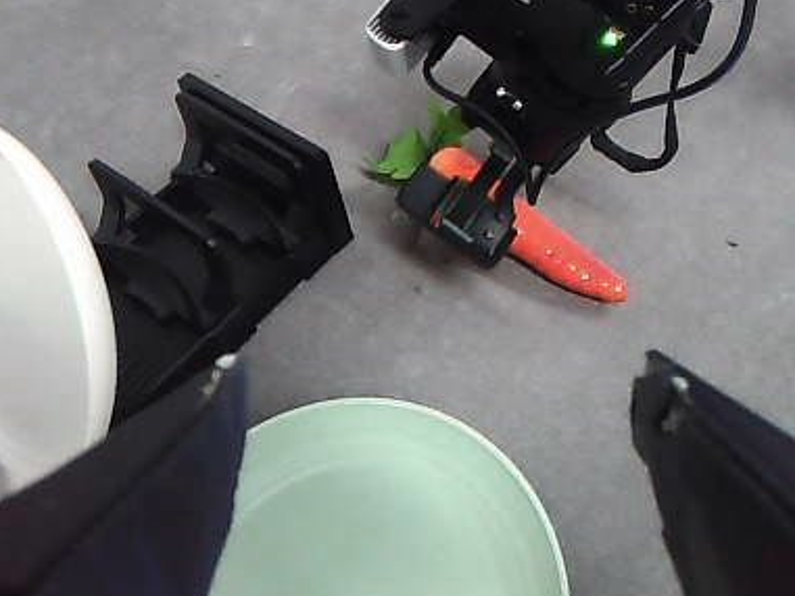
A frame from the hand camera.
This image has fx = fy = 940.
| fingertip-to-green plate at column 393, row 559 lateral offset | left 1in |
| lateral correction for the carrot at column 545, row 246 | right |
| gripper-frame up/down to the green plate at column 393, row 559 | down 10in |
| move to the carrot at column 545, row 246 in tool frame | right 2in, then down 5in, then forward 14in |
